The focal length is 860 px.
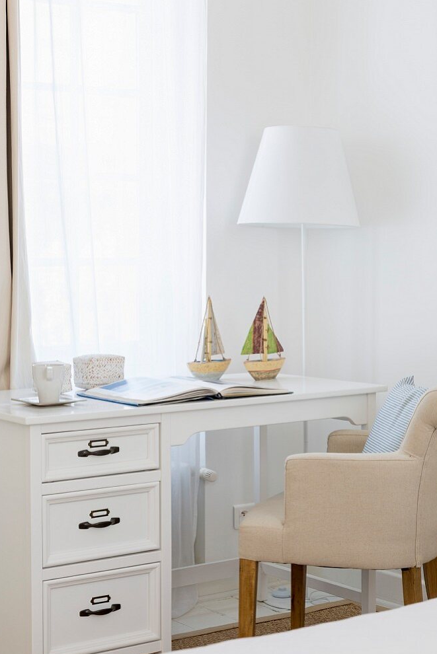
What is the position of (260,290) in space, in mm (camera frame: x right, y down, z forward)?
(149, -127, 3014)

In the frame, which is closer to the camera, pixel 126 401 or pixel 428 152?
pixel 126 401

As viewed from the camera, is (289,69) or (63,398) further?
(289,69)

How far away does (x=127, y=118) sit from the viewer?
267 centimetres

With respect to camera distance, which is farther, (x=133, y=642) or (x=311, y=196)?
(x=311, y=196)

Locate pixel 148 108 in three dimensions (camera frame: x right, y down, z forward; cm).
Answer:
(-22, -69, 270)

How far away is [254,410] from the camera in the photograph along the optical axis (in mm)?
2254

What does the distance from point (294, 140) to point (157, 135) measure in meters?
0.44

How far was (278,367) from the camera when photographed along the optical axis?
101 inches

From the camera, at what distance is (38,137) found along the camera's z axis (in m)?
2.49

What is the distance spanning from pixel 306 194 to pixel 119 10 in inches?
31.9

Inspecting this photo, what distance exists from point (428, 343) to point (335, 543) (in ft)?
2.89

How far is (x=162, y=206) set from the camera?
2739 mm

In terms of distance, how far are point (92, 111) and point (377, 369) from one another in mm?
1230

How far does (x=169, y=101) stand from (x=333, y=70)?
2.07 feet

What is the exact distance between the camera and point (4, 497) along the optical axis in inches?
80.0

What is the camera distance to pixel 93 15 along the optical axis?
2.59 meters

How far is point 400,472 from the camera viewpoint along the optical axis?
1954 mm

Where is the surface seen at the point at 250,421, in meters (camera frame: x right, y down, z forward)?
(0.08, 0.25, 2.25)

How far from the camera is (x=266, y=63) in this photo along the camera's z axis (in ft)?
9.79

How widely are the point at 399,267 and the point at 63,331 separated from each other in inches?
42.3
